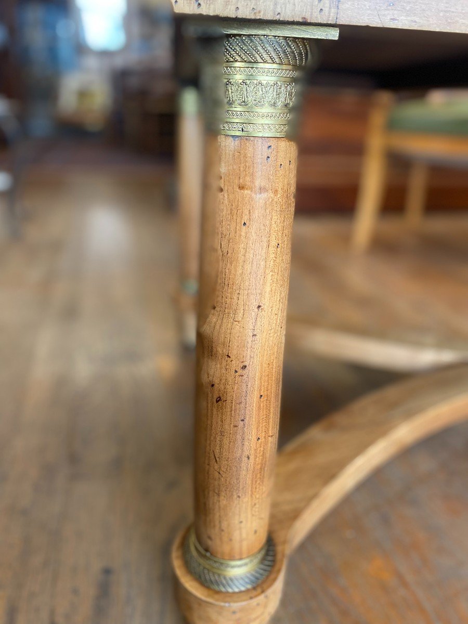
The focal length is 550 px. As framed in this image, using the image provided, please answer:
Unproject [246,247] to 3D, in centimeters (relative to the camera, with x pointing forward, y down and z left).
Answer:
(40, -5, -1)

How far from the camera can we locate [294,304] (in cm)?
150

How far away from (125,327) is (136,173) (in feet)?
9.07

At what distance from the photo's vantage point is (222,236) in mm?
409

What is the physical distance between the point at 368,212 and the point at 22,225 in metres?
1.43

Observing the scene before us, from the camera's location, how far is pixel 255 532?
1.66ft

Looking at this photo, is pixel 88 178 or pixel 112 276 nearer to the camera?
pixel 112 276

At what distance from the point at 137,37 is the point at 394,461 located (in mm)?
7421

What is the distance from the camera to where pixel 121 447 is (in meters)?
0.86

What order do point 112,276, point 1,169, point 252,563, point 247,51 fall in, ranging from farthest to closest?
1. point 1,169
2. point 112,276
3. point 252,563
4. point 247,51

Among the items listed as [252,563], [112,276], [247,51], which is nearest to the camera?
[247,51]

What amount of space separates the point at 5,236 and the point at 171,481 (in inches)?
64.9

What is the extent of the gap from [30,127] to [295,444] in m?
6.78

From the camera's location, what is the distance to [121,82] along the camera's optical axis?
5668 millimetres

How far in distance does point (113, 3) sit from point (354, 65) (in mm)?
6974

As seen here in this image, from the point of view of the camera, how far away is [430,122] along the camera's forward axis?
1.78 m

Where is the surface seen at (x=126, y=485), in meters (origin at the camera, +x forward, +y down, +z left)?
(0.78, 0.25, 0.15)

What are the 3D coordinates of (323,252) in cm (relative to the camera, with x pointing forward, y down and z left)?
(207, -22, -34)

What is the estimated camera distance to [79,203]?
9.45 feet

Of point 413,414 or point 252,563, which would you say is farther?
point 413,414

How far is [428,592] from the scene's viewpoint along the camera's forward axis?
62cm

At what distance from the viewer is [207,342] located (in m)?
0.44

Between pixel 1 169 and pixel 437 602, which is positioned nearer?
pixel 437 602
